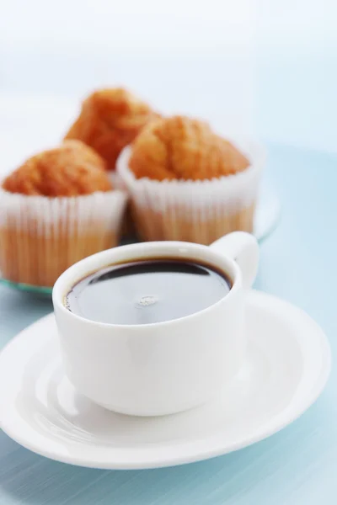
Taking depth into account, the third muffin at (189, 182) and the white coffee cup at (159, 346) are 164 mm apart.
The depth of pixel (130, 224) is 607 mm.
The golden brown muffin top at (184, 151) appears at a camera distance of 564 mm.
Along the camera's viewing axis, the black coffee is 449 mm out.
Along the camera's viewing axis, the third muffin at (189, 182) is 562 mm out.
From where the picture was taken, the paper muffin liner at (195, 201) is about 561 mm away.
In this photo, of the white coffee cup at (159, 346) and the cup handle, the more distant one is the cup handle.
